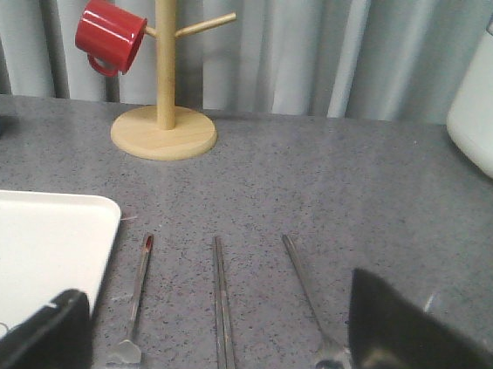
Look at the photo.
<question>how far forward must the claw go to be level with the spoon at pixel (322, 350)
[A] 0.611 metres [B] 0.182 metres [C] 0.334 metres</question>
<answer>B</answer>
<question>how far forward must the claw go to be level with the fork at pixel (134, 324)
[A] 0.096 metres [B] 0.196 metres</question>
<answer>B</answer>
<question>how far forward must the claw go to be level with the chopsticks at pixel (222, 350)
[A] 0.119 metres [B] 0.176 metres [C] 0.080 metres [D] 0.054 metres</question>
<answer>B</answer>
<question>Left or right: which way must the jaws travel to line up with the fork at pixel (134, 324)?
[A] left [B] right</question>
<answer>A</answer>
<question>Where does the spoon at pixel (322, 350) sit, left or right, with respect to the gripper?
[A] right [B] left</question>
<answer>A</answer>
